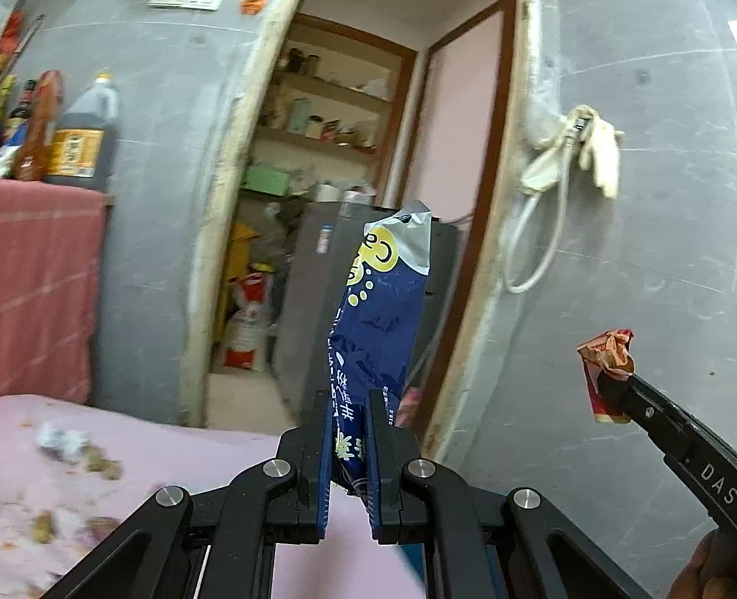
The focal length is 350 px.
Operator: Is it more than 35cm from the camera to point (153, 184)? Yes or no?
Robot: yes
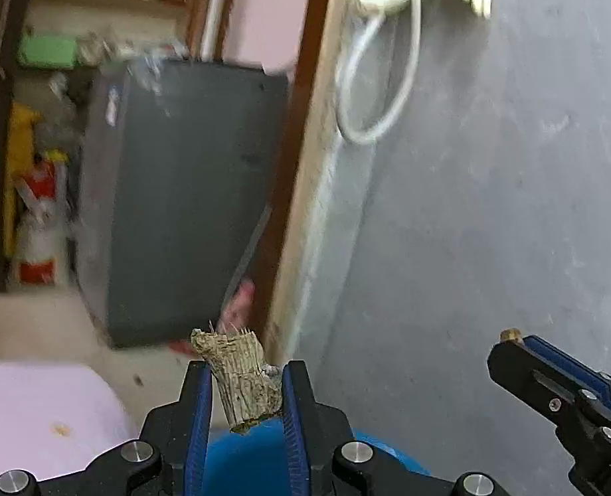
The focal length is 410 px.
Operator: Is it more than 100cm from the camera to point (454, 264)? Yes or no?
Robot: no
